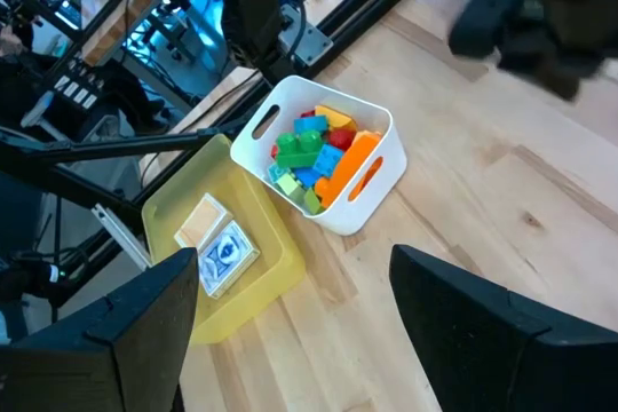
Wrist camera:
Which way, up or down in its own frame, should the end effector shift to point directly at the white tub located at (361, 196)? Down
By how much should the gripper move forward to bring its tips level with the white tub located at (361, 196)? 0.278 m
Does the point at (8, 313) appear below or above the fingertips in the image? Below
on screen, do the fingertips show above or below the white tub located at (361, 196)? Below
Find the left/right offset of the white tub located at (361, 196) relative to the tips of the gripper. Right 0.088 m
